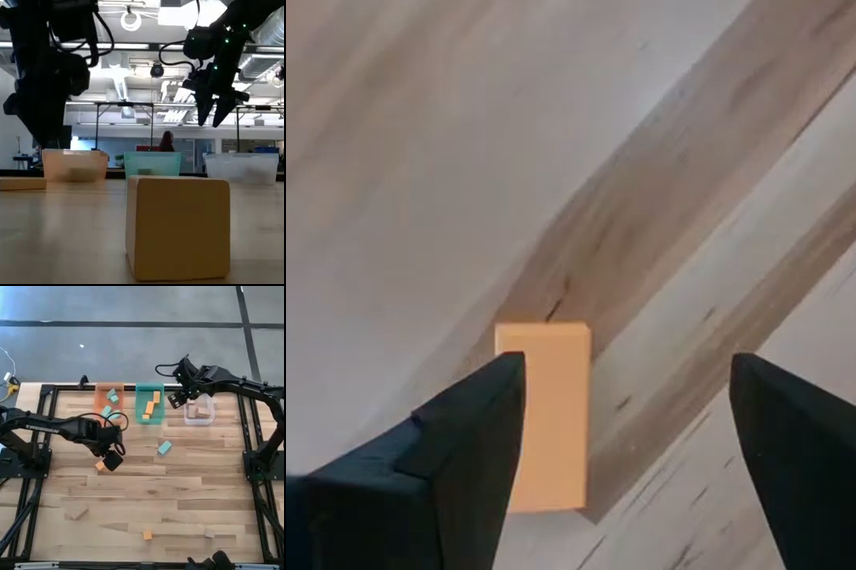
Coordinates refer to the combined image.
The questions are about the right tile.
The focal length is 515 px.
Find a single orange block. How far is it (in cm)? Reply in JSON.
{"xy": [544, 415], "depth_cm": 16.3}
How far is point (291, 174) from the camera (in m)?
0.151
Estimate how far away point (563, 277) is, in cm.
17.1
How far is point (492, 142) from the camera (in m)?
0.160
